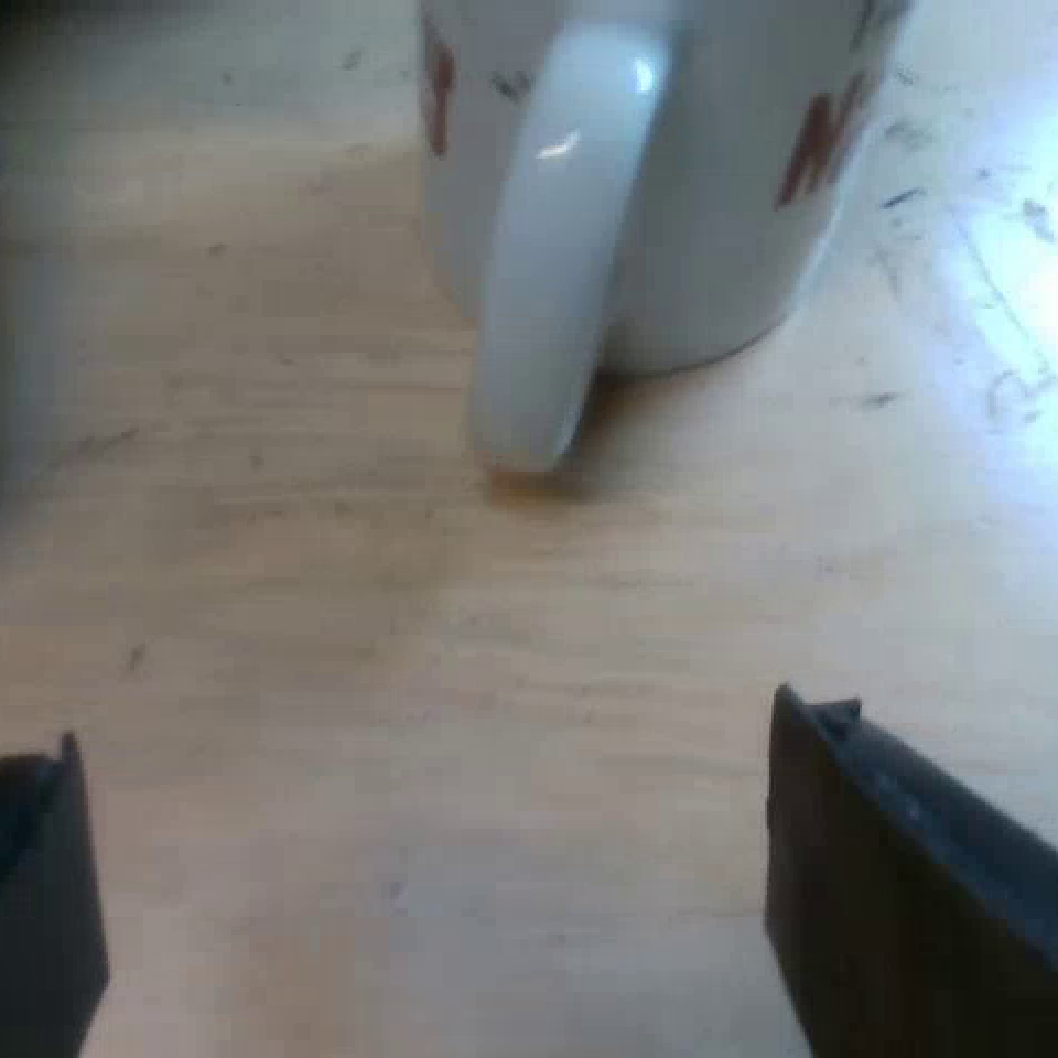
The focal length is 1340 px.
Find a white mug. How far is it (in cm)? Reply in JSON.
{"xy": [638, 159], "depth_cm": 17.9}
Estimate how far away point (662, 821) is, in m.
0.214
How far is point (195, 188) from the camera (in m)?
0.287
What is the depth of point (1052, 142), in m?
0.290
